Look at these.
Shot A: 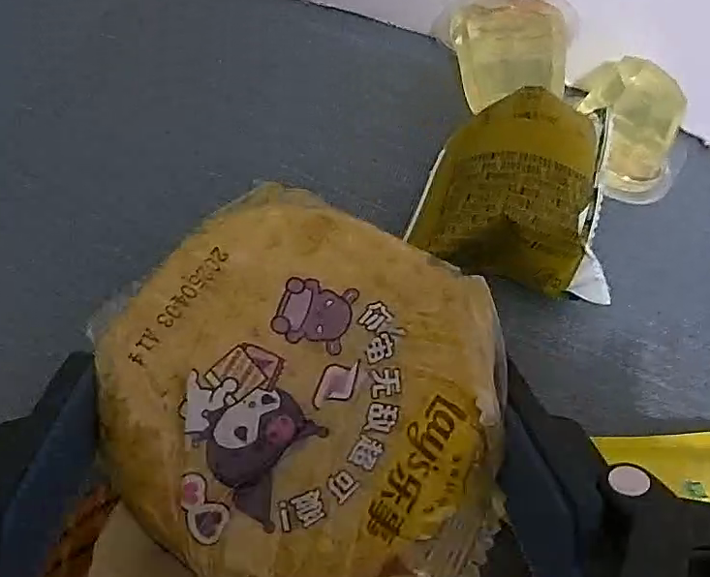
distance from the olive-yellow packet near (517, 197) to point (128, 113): 4.3 inches
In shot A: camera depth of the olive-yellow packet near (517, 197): 5.1 inches
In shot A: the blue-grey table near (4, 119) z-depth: 5.8 inches
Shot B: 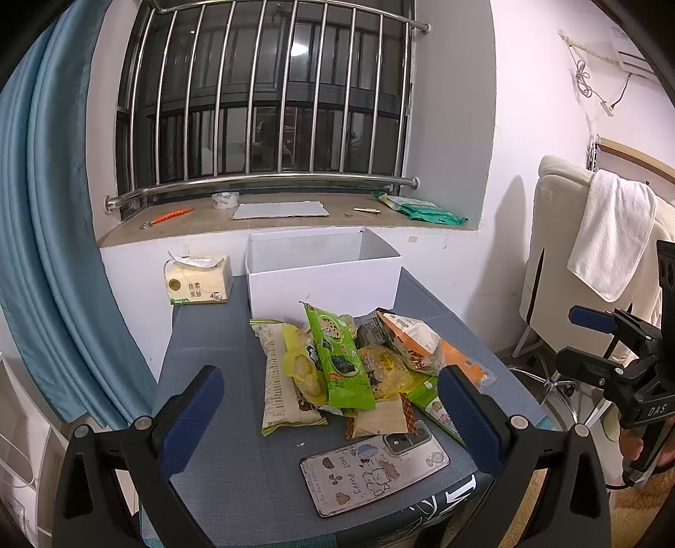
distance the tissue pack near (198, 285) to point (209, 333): 4.3 inches
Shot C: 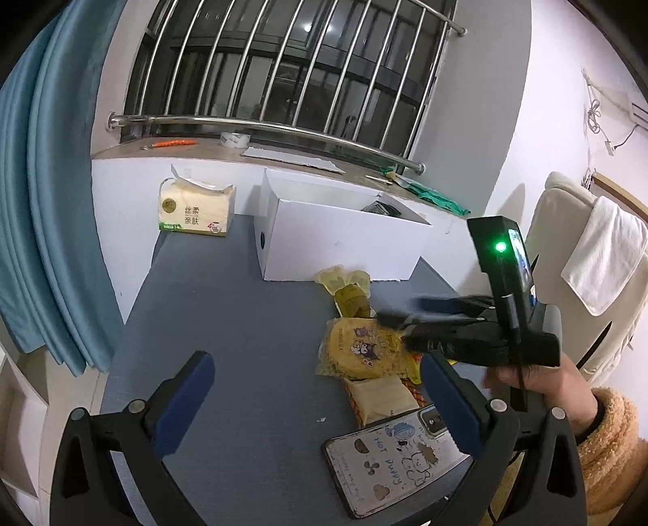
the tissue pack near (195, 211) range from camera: 14.5 inches
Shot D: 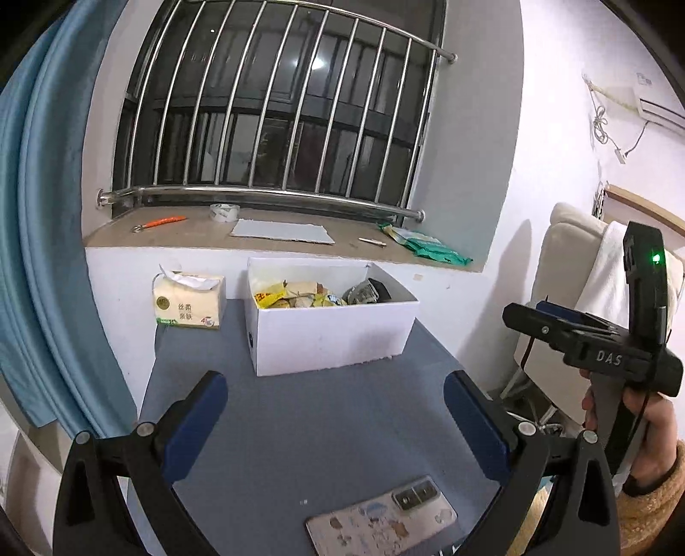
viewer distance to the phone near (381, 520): 7.6 inches
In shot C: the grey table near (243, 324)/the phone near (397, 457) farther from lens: The grey table
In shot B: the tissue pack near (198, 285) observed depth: 18.3 inches
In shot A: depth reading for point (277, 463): 3.6 inches
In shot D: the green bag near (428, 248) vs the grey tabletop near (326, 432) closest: The grey tabletop
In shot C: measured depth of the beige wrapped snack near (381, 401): 8.1 inches
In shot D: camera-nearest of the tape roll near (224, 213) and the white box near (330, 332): The white box
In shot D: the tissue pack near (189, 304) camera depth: 16.2 inches
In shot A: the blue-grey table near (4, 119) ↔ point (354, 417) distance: 5.3 inches
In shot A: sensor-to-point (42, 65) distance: 6.3 inches
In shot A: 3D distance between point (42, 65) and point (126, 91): 1.3 inches
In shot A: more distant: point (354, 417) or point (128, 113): Point (128, 113)
